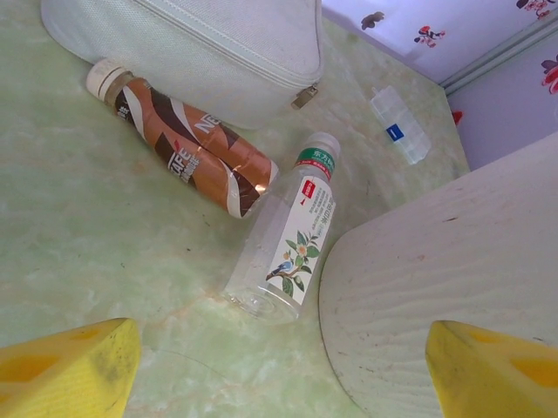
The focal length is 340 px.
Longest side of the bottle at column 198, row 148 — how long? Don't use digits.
six inches
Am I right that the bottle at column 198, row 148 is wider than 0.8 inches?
yep
